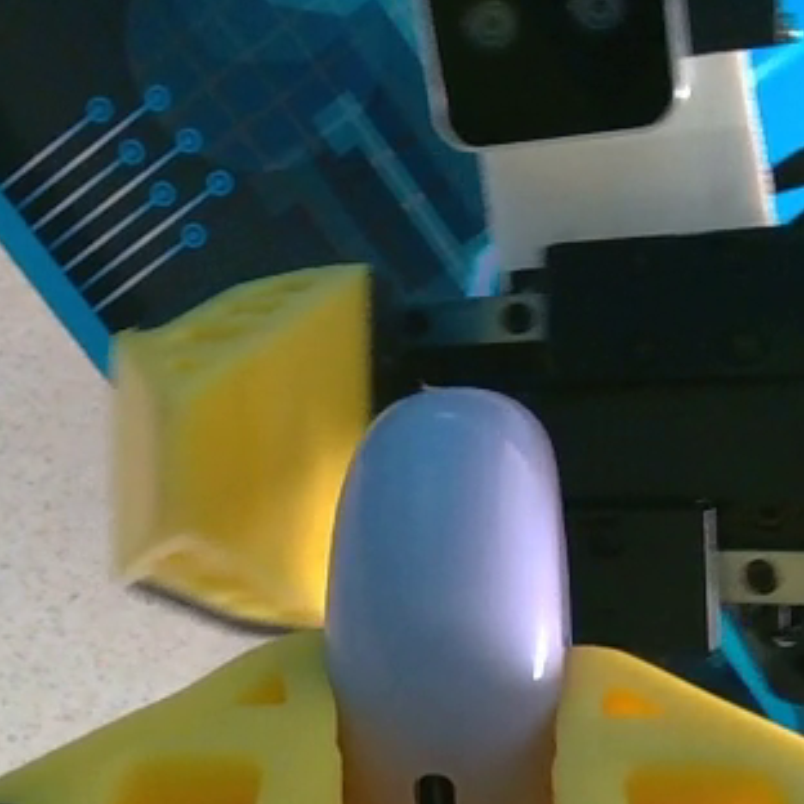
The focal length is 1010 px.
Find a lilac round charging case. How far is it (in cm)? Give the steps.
Location: (444, 596)
Opposite edges: (328, 659), (565, 659)
Size in the image = 565 − 328 = 237 px
Physical size ≈ 1.9 cm
Depth = focal length × physical size / size in the image = 1010 × 1.9 / 237 = 8.1 cm
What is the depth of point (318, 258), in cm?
72.3
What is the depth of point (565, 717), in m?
0.076
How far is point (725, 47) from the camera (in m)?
0.162
